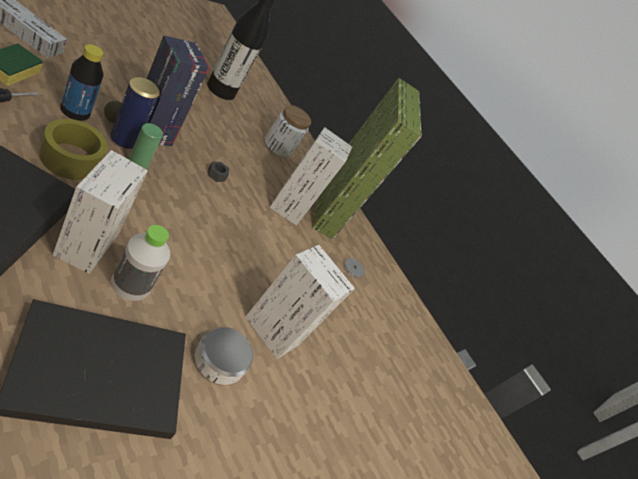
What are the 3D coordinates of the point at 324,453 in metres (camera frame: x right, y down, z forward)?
(0.008, 0.329, 0.807)

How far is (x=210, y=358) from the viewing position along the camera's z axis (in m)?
0.77

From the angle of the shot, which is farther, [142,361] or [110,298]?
[110,298]

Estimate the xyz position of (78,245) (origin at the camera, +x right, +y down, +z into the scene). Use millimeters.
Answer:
(-346, 9, 753)

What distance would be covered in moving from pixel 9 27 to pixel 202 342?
763 millimetres

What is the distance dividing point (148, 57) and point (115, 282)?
26.47 inches

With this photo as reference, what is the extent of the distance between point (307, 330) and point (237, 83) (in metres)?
0.70

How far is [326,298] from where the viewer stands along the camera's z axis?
77.3cm

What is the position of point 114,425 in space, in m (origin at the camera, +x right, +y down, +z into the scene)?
(-0.255, 0.232, 0.652)

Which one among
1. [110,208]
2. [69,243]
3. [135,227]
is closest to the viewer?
[110,208]

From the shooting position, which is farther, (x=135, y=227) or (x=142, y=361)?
(x=135, y=227)

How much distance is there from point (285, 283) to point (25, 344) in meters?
0.36

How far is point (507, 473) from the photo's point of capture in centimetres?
99.0

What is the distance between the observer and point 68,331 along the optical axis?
693 millimetres

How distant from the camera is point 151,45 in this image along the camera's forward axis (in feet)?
4.19

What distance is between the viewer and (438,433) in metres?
0.96

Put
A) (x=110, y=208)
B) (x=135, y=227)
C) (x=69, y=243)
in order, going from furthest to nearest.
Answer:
(x=135, y=227), (x=69, y=243), (x=110, y=208)

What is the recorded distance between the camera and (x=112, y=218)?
71.0cm

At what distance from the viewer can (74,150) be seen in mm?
929

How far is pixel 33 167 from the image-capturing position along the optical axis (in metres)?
0.81

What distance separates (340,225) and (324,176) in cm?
13.9

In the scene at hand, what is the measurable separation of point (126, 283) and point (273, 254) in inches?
12.82

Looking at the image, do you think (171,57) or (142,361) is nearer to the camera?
(142,361)
